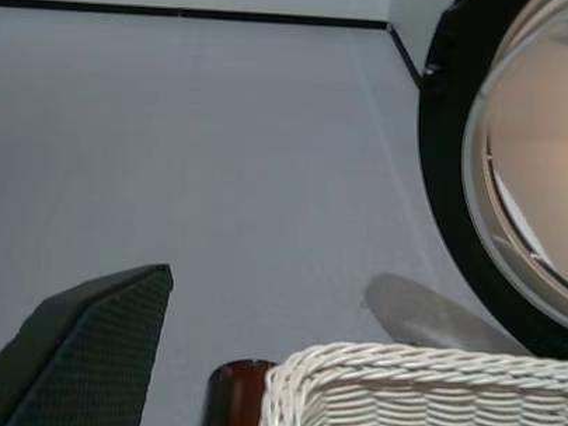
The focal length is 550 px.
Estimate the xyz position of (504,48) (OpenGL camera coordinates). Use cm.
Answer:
(17.2, 12.9, -41.8)

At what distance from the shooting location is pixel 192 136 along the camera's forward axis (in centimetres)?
121.0

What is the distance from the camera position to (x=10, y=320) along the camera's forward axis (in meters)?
0.798

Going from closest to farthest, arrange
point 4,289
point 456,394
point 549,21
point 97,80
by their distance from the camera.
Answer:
point 456,394 < point 549,21 < point 4,289 < point 97,80

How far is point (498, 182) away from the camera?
0.425 meters

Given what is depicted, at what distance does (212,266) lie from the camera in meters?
0.894

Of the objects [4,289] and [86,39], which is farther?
[86,39]

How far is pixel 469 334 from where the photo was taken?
793 mm

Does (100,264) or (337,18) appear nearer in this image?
(100,264)

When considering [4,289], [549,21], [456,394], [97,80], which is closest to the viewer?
[456,394]

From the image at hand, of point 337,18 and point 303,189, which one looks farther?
point 337,18

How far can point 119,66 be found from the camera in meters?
1.470

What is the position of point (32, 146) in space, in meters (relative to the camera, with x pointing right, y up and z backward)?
(-0.493, 0.131, -1.146)

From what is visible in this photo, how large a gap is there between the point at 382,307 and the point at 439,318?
89 millimetres

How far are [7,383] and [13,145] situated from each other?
1.195 m

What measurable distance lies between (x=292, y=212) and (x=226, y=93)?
1.621 feet

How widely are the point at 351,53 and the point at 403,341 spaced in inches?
42.80

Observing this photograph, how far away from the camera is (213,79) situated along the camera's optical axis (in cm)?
144.2

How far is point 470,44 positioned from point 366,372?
31.0cm

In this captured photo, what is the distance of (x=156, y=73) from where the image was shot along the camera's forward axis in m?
1.446

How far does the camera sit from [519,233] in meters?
0.423

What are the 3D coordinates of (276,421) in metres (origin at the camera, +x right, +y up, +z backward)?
(-0.003, -0.086, -0.225)

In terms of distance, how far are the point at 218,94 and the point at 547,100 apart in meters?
1.051
